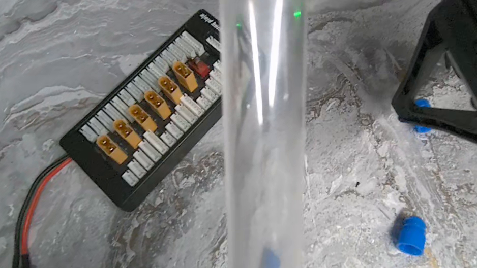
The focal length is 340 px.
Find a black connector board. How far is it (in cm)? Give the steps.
Location: (159, 111)
Opposite edges: (130, 74), (195, 143)
Apparent size = sqrt((195 - 130)^2 + (143 - 74)^2) = 95 px
Physical size ≈ 6.8 cm
Distance = focal length * physical size / apparent size = 340 * 6.8 / 95 = 24.3 cm
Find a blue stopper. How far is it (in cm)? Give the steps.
Location: (410, 244)
Opposite edges: (408, 254), (415, 216)
Apparent size = sqrt((415 - 408)^2 + (254 - 216)^2) = 39 px
Physical size ≈ 2.3 cm
Distance = focal length * physical size / apparent size = 340 * 2.3 / 39 = 20.1 cm
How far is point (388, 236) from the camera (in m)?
0.224
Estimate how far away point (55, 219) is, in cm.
23.4
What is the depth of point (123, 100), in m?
0.245
